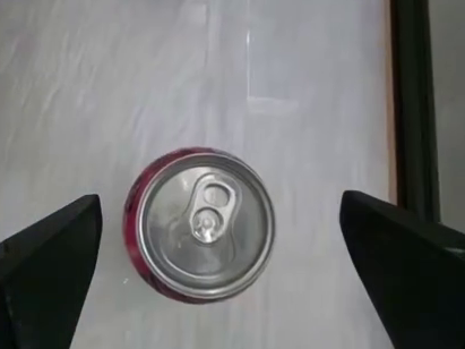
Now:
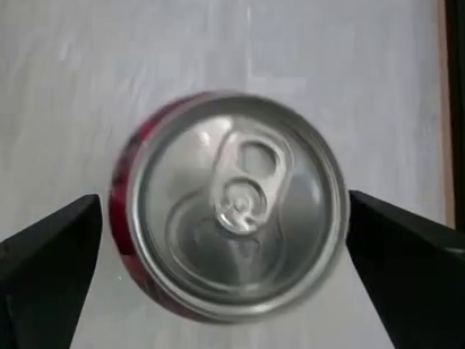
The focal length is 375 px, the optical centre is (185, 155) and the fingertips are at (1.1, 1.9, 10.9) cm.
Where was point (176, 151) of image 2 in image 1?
[166, 191]
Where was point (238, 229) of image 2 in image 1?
[205, 240]
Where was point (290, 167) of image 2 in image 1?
[238, 200]
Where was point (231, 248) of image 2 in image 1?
[201, 252]
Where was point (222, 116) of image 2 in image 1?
[196, 168]
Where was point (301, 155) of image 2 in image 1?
[246, 192]
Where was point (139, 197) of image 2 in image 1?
[143, 221]
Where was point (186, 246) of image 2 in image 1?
[173, 251]
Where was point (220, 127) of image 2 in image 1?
[194, 175]
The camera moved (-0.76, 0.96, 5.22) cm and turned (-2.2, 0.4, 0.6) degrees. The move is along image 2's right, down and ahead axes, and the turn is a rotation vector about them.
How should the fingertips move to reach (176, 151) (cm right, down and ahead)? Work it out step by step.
Same point in image 1: (166, 191)
Lens distortion: small
Without the rotation = (166, 191) rotated by (2.2, -0.4, -0.6) degrees = (164, 177)
Shift in y = 177 - 151 = 26 px
Pixels from centre = 177 - 155 = 22 px
Depth = (focal length * move down - pixels from centre * move ahead) / shift = (375 * 0.96 - 22 * 5.22) / 26 = (360 - 114.84) / 26 = 245.16 / 26 = 9.4 cm
Right of the camera = (x - centre x) * depth / focal length = (176 - 185) * 9.4 / 375 = -0.2 cm
Down from the camera = (y - centre y) * depth / focal length = (151 - 155) * 9.4 / 375 = -0.1 cm
Offset = (right, down, depth) - fingertips = (-0.2, -0.1, 9.4) - (1.1, 1.9, 10.9) = (-1.3, -2.0, -1.5) cm
Would the fingertips close on that exact spot? no
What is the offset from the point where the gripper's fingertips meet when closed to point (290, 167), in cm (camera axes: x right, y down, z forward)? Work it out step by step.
Same point in image 1: (238, 200)
Lens distortion: small
Without the rotation = (238, 200) rotated by (2.2, -0.4, -0.6) degrees = (236, 185)
Shift in x = 236 - 290 = -54 px
Pixels from centre = 236 - 185 = 51 px
Depth = (focal length * move right - pixels from centre * move ahead) / shift = (375 * (-0.76) - 51 * 5.22) / (-54) = (-285 - 266.22) / (-54) = -551.22 / (-54) = 10.2 cm
Right of the camera = (x - centre x) * depth / focal length = (290 - 185) * 10.2 / 375 = 2.9 cm
Down from the camera = (y - centre y) * depth / focal length = (167 - 155) * 10.2 / 375 = 0.3 cm
Offset = (right, down, depth) - fingertips = (2.9, 0.3, 10.2) - (1.1, 1.9, 10.9) = (1.8, -1.6, -0.7) cm
Would the fingertips close on that exact spot? maybe
